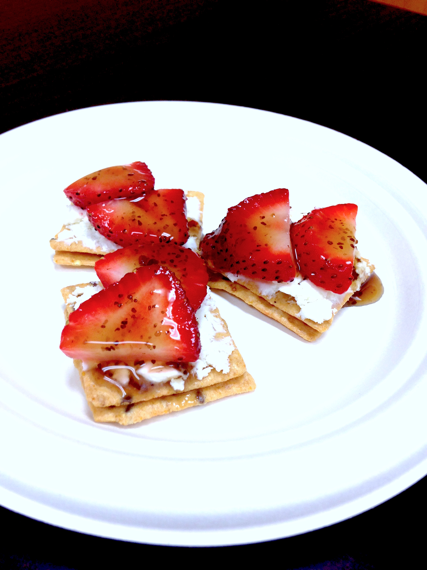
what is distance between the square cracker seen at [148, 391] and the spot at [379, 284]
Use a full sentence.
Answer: Measured point to point, the square cracker seen at [148, 391] and the spot at [379, 284] are 3.8 inches apart.
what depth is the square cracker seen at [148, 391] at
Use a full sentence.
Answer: The distance from the camera to the square cracker seen at [148, 391] is 7.2 inches.
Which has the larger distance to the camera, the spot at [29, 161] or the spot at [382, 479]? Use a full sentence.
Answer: Of the pair the spot at [29, 161] and the spot at [382, 479], the one farther out is the spot at [29, 161].
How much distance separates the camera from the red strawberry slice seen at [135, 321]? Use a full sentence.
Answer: In camera coordinates, the red strawberry slice seen at [135, 321] has a depth of 7.1 inches.
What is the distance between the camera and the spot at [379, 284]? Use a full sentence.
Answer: From the look of it, the spot at [379, 284] is 9.0 inches from the camera.
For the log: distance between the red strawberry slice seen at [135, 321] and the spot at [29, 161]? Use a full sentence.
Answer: The distance from the red strawberry slice seen at [135, 321] to the spot at [29, 161] is 4.3 inches.
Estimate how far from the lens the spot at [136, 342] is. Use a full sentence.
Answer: The camera is separated from the spot at [136, 342] by 7.0 inches.
